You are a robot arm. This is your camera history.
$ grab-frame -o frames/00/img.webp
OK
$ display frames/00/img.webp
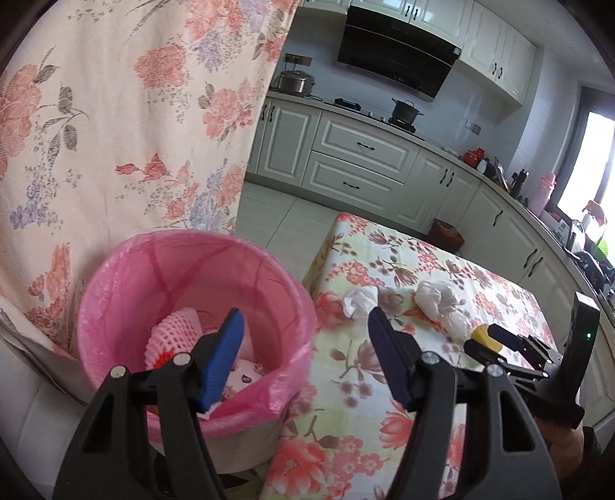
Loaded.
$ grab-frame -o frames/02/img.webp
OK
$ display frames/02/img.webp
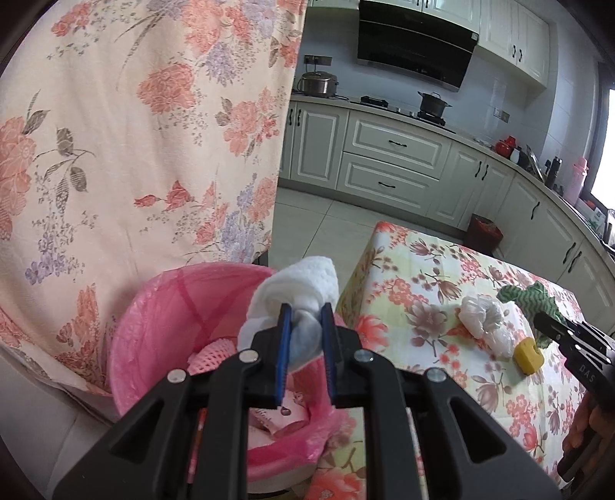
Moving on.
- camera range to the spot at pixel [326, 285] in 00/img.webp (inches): 15
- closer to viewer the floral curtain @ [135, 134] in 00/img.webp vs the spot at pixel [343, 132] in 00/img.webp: floral curtain @ [135, 134] in 00/img.webp
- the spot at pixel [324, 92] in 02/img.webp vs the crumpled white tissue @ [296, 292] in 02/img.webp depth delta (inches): 53
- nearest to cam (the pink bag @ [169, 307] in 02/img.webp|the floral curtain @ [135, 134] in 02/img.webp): floral curtain
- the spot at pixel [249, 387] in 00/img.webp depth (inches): 6
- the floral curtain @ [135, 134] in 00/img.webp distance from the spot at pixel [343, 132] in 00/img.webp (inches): 61
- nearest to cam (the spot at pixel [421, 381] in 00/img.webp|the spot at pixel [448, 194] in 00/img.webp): spot at pixel [421, 381] in 00/img.webp
